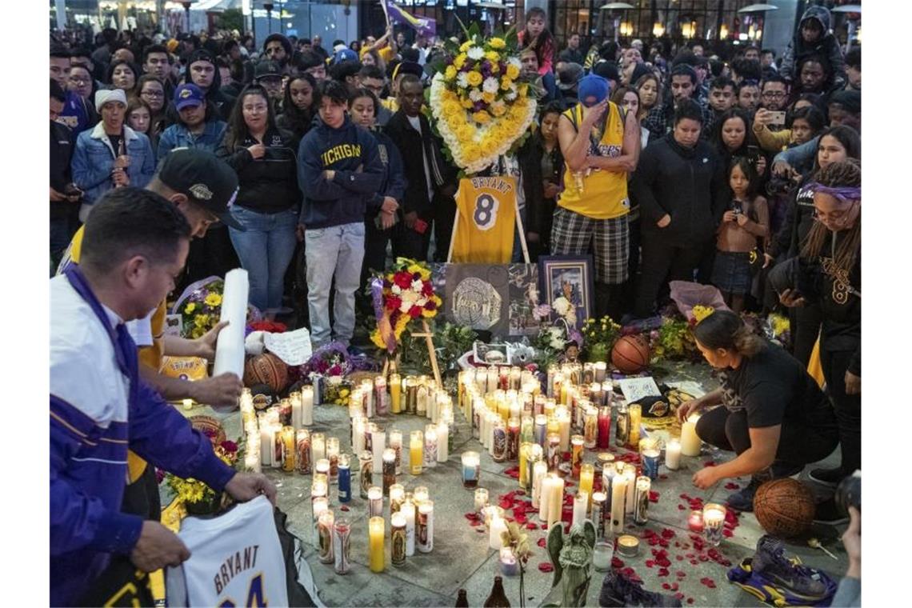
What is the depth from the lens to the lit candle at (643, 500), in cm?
413.3
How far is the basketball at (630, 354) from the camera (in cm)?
593.8
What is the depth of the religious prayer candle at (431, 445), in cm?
467.6
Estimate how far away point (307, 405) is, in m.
5.105
